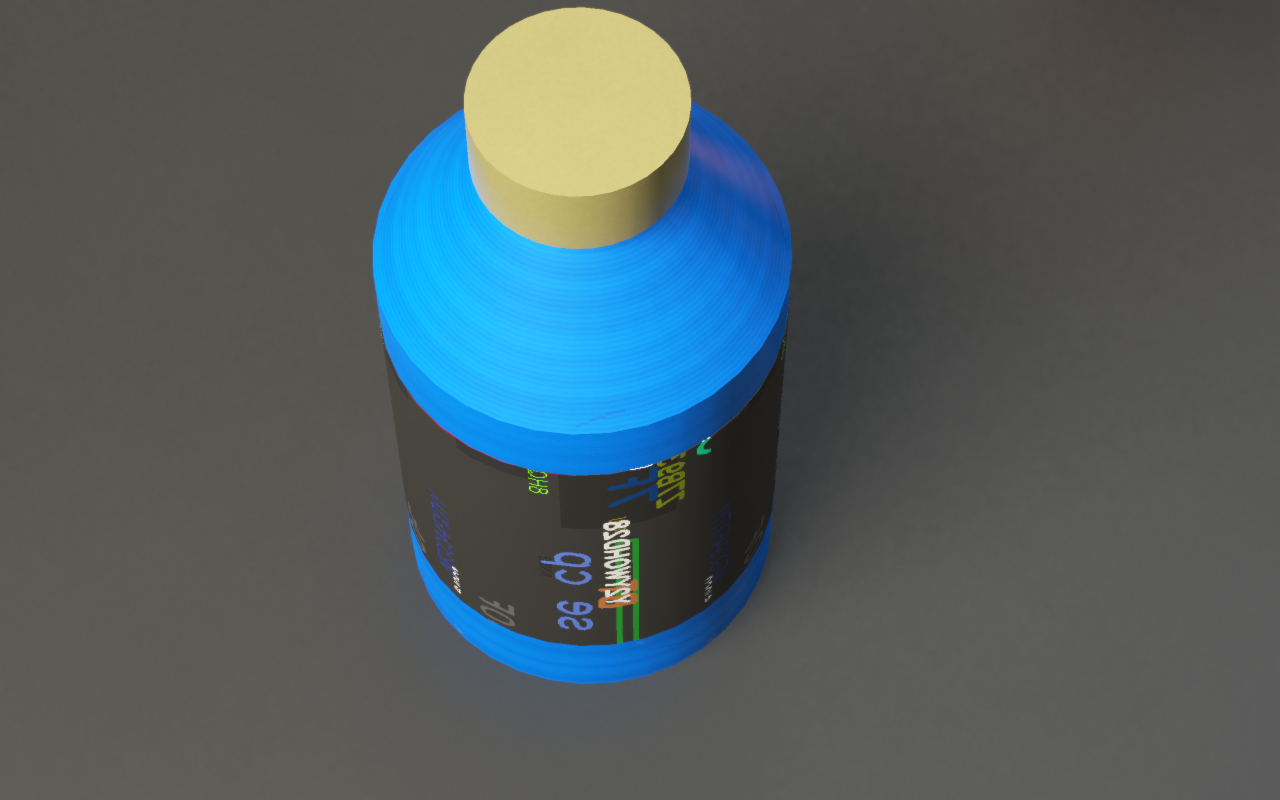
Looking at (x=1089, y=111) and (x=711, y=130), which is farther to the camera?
(x=1089, y=111)

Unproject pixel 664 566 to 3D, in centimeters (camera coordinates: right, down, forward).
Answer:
(0.4, 2.5, 47.8)

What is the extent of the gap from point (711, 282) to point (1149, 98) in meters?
0.159

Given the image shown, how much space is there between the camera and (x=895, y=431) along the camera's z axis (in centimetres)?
53.3

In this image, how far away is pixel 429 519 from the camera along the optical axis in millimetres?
487

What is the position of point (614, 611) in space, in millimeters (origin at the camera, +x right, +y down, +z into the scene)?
(-4, 33, 487)

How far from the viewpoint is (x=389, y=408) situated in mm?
536

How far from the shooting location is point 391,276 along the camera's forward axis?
1.458 ft

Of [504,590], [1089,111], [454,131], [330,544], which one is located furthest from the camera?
[1089,111]

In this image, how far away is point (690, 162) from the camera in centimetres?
43.2

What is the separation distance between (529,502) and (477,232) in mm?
47

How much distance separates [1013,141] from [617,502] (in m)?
0.140

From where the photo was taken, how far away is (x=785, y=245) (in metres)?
0.449

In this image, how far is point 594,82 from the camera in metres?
0.419

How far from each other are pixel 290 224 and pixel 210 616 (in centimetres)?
7.6

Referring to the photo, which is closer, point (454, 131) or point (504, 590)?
point (454, 131)

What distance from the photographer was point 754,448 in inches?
18.46
